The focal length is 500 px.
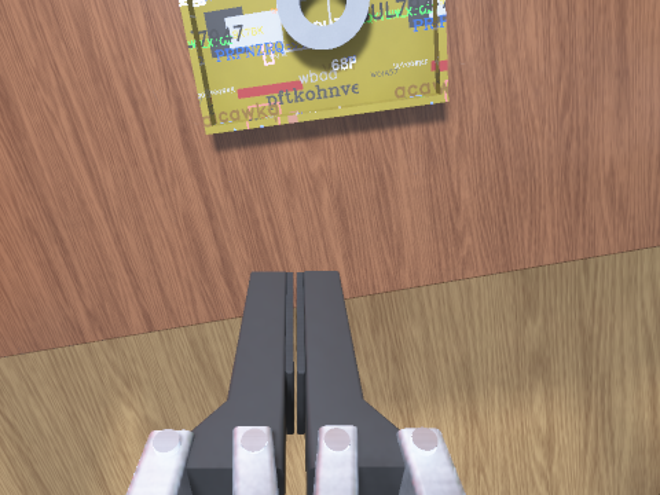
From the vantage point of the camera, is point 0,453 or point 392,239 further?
point 0,453

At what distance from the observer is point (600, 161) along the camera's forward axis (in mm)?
397

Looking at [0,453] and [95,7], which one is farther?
[0,453]

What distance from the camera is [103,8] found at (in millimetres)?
355

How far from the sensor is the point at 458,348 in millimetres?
1556

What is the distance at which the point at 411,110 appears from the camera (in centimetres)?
38.3

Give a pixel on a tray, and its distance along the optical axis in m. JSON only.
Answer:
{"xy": [304, 79], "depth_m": 0.371}

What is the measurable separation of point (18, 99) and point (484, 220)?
1.254 ft

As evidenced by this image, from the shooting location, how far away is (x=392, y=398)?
162.5 centimetres

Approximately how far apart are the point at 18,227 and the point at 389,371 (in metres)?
1.32

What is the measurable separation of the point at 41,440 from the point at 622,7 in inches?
78.84

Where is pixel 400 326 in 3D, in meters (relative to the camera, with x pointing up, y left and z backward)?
(-0.239, -0.212, -1.529)

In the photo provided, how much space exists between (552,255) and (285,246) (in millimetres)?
220

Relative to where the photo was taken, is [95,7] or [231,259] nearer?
[95,7]

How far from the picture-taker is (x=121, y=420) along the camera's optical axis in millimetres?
1670

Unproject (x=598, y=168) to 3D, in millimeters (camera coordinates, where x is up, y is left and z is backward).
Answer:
(61, -206, -399)

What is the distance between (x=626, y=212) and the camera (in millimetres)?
412

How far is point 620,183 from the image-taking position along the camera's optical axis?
40.3 cm
